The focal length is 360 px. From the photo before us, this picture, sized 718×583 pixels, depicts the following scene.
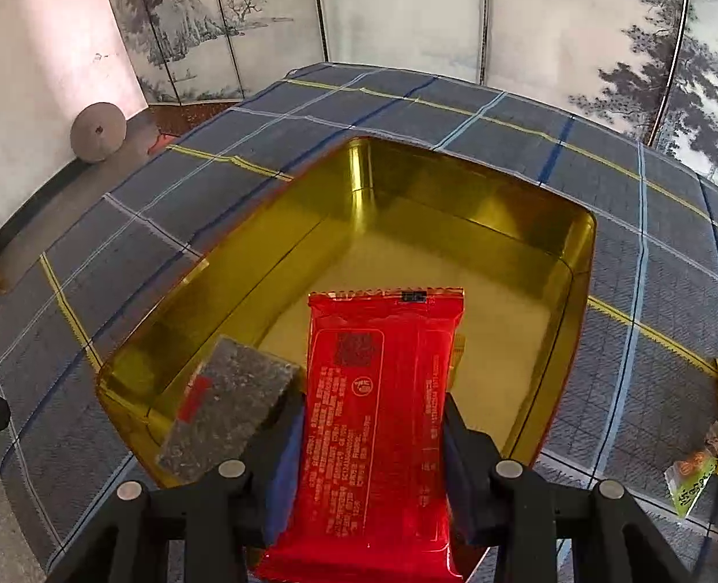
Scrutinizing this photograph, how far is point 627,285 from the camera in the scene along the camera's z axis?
7.78 inches

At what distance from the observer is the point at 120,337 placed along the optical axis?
0.675 feet

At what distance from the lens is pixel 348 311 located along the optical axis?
0.13 metres

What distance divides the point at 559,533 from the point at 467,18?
3.387 ft

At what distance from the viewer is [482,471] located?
0.241ft

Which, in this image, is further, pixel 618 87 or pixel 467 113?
pixel 618 87

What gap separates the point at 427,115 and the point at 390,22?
0.71 m

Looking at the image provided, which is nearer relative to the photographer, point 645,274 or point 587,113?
point 645,274

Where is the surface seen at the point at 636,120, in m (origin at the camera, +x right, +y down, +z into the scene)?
(0.678, -0.434, 0.598)

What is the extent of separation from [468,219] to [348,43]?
0.98 m

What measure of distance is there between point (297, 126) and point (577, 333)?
35.7cm

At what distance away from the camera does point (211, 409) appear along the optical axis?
0.361 feet

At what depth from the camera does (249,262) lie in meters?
0.20

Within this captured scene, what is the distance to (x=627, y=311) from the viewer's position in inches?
7.26

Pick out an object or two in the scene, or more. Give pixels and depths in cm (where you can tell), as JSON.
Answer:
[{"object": "red snack packet", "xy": [376, 439], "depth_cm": 9.8}, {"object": "red label", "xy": [194, 398], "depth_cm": 11.3}, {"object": "gold-lined tin box", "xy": [433, 209], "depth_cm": 24.9}, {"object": "green-and-white packet", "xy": [690, 480]}]

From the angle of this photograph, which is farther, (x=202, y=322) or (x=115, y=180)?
(x=115, y=180)

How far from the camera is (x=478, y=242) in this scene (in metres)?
0.23

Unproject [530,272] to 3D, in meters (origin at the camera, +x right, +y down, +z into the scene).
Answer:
(0.110, -0.013, 0.210)
